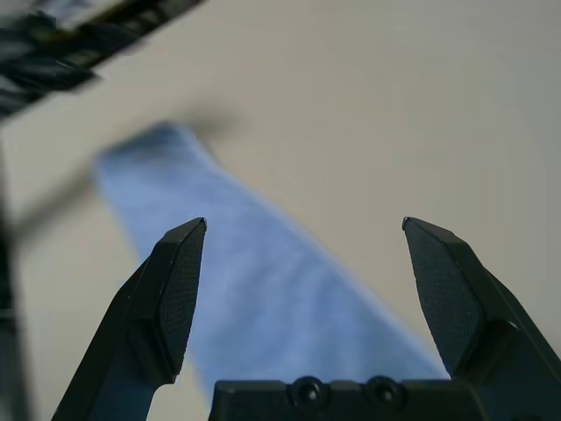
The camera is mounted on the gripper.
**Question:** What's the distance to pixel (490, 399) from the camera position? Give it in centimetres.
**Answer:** 7.9 centimetres

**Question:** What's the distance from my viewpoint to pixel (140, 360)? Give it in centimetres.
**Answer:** 8.5 centimetres

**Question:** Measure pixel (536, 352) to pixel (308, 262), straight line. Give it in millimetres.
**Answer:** 222 millimetres

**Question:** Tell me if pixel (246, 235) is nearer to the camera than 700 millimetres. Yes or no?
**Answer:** yes

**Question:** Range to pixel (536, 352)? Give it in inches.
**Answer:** 2.6 inches

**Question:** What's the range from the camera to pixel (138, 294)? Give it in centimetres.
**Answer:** 8.6 centimetres

